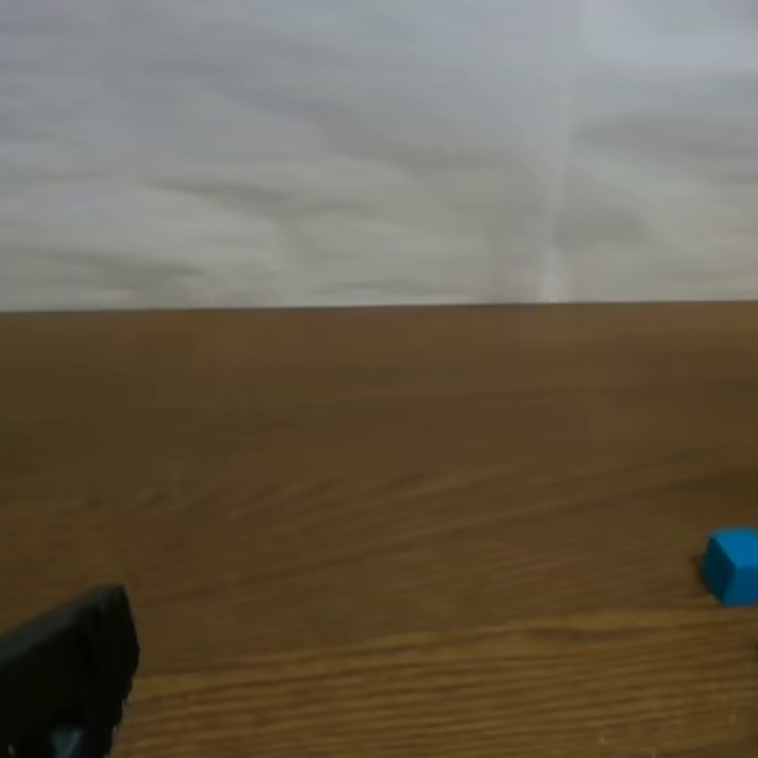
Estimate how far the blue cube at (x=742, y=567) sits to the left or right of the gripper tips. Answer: right 13.0 centimeters
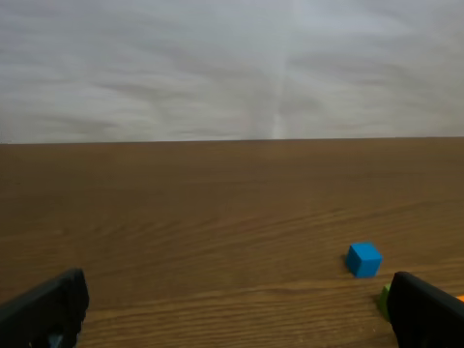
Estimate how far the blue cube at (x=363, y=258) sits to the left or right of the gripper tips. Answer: right 12.8 centimeters
